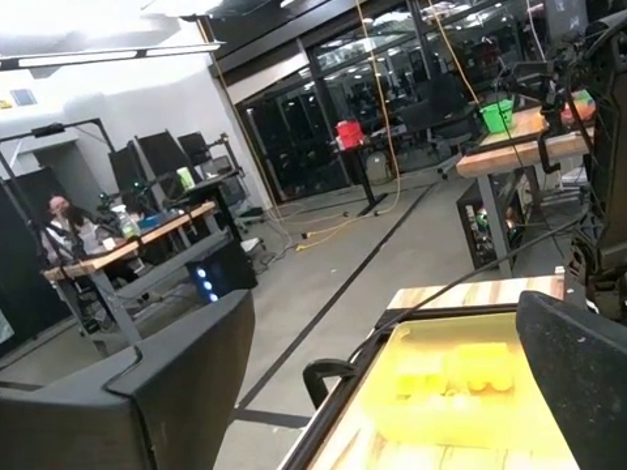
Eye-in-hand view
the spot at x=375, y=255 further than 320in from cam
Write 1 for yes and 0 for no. 0
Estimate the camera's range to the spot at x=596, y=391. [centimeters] 7.3
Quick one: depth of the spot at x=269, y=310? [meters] 3.375
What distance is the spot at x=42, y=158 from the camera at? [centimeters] 408.3
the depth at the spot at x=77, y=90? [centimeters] 470.7
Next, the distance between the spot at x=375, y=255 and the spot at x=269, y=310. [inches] 38.5
